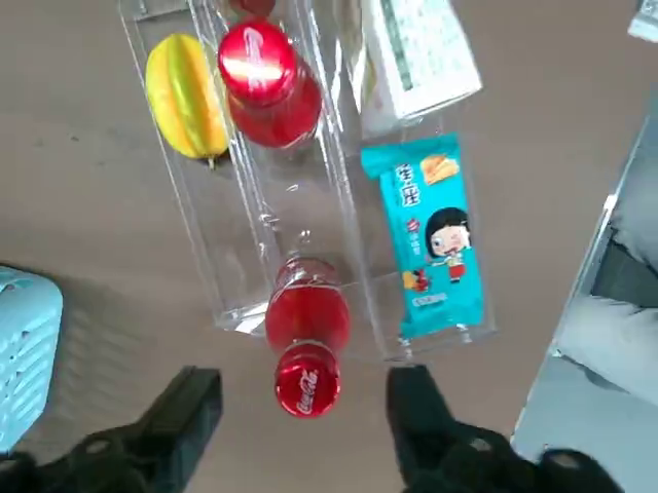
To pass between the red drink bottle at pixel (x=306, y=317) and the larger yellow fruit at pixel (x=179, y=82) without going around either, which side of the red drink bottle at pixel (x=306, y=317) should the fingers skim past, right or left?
Left.
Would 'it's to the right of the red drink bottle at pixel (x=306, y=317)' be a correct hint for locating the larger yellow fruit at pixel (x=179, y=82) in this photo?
No.
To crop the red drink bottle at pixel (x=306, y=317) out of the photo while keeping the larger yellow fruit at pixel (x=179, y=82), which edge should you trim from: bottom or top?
Bottom.
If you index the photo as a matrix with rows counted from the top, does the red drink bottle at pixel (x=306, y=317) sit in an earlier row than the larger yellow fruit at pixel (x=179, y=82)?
No.
